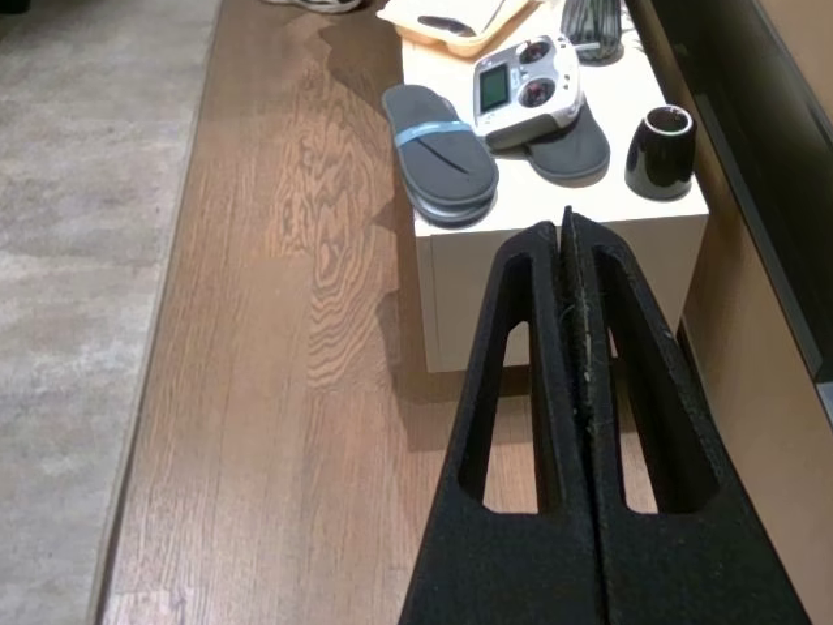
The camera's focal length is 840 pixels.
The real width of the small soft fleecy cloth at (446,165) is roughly 11.2 cm.
